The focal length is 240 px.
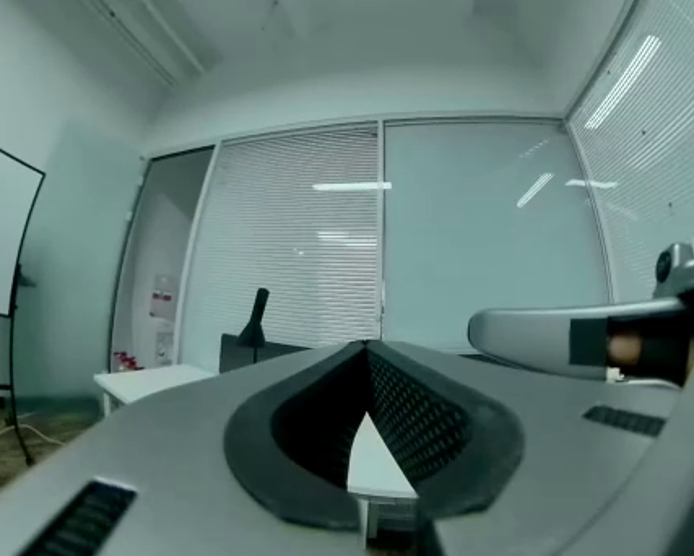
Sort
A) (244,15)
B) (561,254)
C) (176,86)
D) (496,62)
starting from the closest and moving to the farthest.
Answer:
(561,254) → (496,62) → (244,15) → (176,86)

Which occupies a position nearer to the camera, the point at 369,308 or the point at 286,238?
the point at 369,308

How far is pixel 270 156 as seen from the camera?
4.896 ft

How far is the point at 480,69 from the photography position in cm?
121.4

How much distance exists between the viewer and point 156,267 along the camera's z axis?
2161 millimetres

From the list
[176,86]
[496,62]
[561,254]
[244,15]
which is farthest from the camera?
[176,86]

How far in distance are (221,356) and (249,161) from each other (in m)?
1.265

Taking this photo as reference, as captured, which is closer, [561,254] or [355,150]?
[561,254]

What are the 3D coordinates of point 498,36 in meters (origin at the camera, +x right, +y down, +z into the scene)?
(1.284, -1.957, 1.200)

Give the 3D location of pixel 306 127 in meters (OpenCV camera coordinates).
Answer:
(-0.288, -0.999, 1.433)

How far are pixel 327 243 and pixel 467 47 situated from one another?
1892 mm

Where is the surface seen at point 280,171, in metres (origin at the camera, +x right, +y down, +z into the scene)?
(-0.443, -0.678, 1.461)

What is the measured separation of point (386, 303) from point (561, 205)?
3.796 feet

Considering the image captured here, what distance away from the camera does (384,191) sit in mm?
1294

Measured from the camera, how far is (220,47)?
1.673m

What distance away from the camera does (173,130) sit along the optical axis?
1.743 metres

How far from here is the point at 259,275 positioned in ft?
4.579

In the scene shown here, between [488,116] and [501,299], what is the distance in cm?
113.2

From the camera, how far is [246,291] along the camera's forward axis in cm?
139.9

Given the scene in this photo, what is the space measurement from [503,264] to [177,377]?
1769 millimetres

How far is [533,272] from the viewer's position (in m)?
1.095

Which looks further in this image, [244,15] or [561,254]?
[244,15]

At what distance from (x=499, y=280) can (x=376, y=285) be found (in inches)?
25.04
